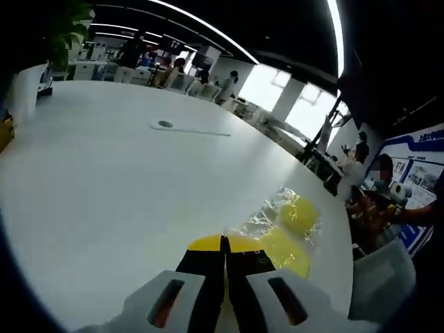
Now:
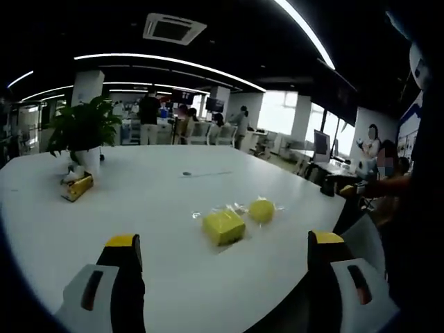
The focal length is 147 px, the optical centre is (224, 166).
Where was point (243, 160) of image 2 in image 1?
[238, 124]
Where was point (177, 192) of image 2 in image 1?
[148, 159]
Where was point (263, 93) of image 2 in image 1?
[254, 64]
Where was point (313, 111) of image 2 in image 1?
[301, 97]
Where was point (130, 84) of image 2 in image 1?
[119, 27]
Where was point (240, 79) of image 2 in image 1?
[236, 44]
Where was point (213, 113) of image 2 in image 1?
[198, 69]
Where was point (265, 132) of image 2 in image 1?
[246, 102]
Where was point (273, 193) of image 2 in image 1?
[289, 180]
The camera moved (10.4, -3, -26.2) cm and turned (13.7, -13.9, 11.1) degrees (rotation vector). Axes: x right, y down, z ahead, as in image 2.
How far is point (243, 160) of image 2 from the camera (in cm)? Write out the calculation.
Match in image 1: (238, 124)
Lens distortion: small
Without the rotation = (238, 124) rotated by (-13.7, 13.9, -11.1) degrees = (269, 154)
Shift in x = 269 - 243 = 26 px
Pixels from centre = 269 - 224 = 45 px
Depth = (focal length * move right - pixels from centre * move ahead) / shift = (147 * 10.4 - 45 * (-26.2)) / 26 = (1528.8 - (-1179)) / 26 = 2707.8 / 26 = 104.1 cm
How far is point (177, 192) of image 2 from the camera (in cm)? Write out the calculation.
Match in image 1: (148, 159)
Lens distortion: too large to triangulate
Depth by eye ≈ 49.5 cm
